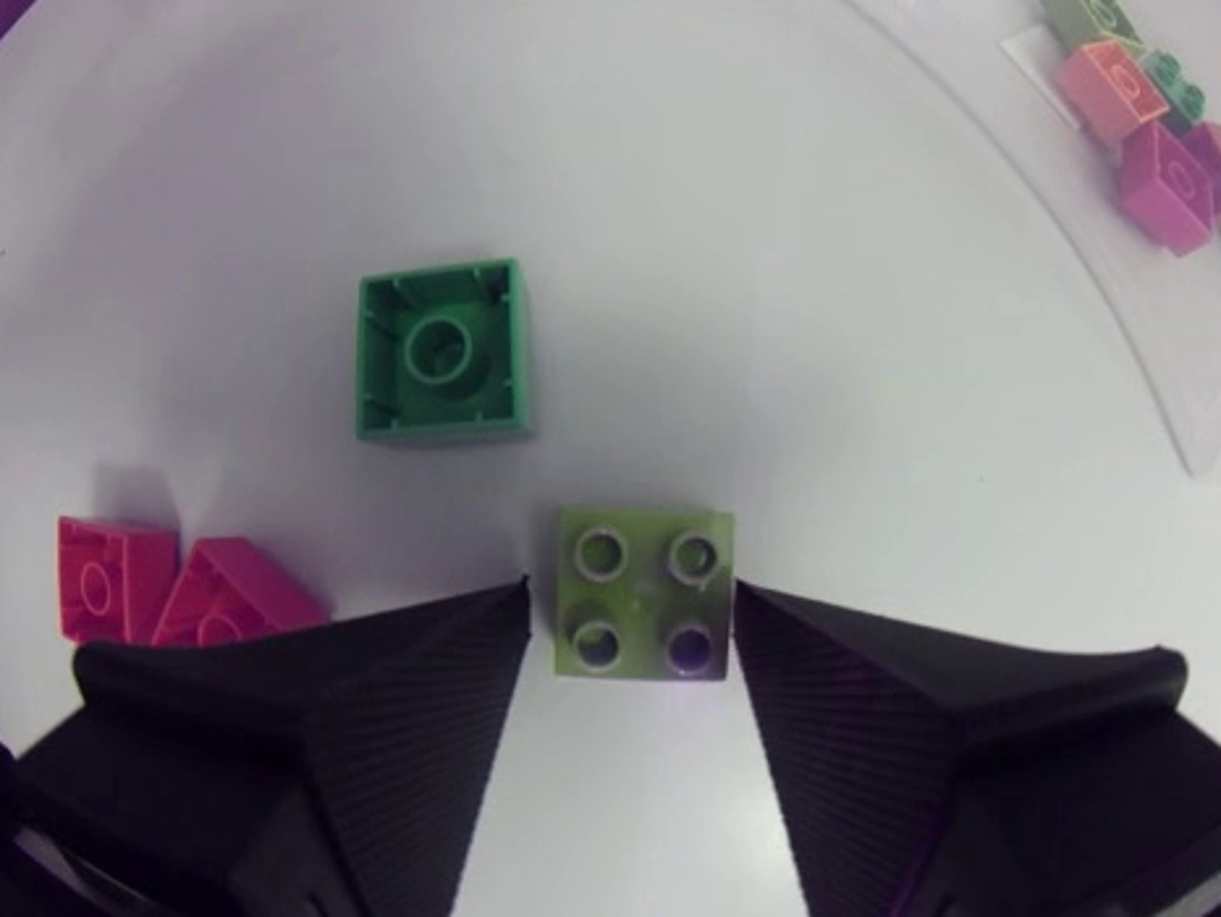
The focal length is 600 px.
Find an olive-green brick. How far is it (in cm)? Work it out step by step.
Pixel: (643, 593)
Edges: (555, 590), (733, 596)
Size in the image = √((733 - 555)² + (596 - 590)²) = 178 px
Actual size ≈ 3.1 cm
Distance = focal length · actual size / size in the image = 600 · 3.1 / 178 = 10.4 cm
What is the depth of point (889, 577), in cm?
12.3
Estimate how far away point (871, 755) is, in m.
0.063
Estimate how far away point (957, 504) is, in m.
0.126
